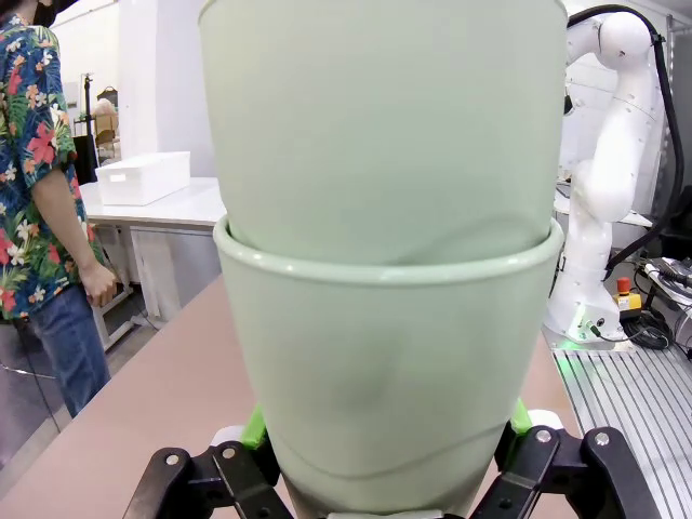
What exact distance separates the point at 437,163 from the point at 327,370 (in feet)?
0.137

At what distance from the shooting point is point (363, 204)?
6.1 cm

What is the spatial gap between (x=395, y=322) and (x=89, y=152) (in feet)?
7.919

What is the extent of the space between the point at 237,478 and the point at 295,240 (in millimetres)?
62

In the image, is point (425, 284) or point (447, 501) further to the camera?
point (447, 501)

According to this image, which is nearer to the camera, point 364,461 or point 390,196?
point 390,196

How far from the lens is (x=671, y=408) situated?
1.841ft

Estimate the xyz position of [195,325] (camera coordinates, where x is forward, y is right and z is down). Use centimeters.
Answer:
(58.6, -24.2, 9.4)

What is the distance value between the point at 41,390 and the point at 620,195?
2362 millimetres

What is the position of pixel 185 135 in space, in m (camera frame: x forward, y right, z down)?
(1.924, -0.881, -0.711)

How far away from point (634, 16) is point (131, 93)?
6.610 feet

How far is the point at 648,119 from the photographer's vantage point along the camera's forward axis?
1.960ft

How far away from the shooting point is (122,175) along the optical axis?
1262 millimetres

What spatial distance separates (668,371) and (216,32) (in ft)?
3.358

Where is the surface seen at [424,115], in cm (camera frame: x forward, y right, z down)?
(5.4, 1.1, -2.2)

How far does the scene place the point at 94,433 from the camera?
0.360 metres

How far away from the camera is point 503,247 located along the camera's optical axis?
0.066 m

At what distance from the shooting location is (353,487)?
8.7 centimetres

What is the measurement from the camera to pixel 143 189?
1272mm

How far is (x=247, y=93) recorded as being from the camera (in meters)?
0.058

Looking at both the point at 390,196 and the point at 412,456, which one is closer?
the point at 390,196
